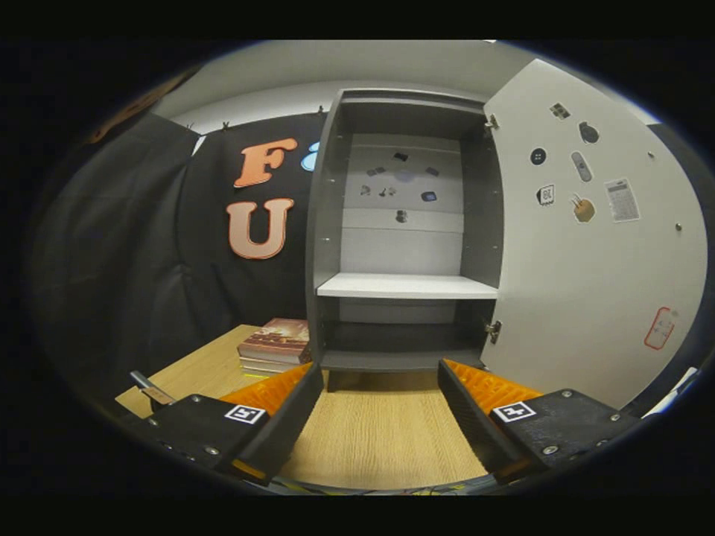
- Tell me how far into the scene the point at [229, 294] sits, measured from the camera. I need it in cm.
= 100.8
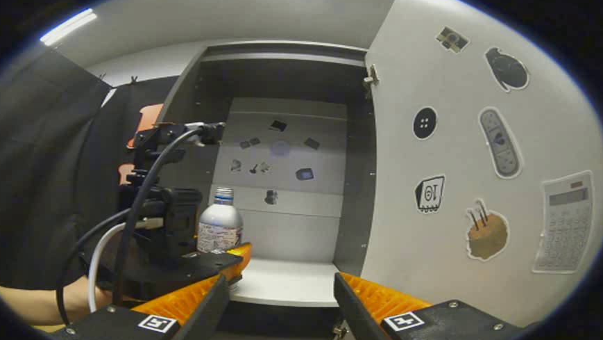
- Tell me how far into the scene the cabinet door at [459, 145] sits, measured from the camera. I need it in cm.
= 15.5
